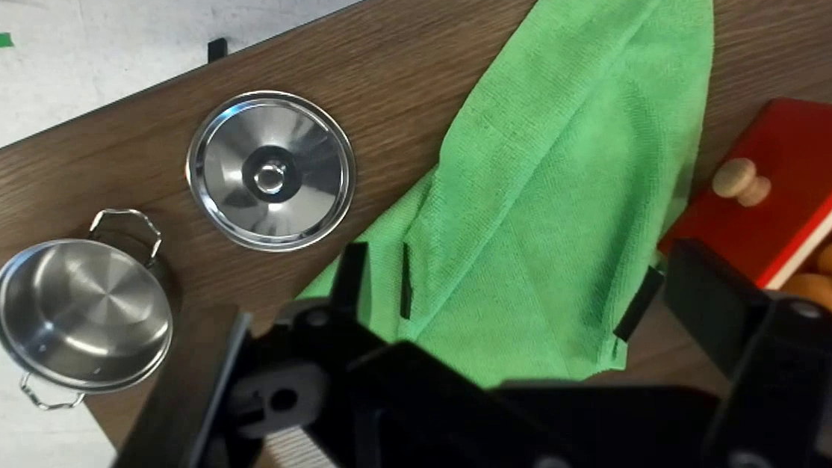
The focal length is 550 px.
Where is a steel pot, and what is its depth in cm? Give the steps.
Position in the image: (86, 315)
Edges: (4, 348), (161, 278)
Size in the image = √((161 - 4)² + (348 - 278)²) = 172 px
Physical size ≈ 10.0 cm
Distance = focal length × physical size / size in the image = 550 × 10.0 / 172 = 32.0 cm
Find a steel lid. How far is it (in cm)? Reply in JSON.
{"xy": [269, 173], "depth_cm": 33.1}
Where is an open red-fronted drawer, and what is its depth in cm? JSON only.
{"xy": [795, 183], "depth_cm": 24.7}
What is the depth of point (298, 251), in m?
0.35
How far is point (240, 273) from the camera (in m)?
0.35
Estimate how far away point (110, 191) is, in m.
0.33
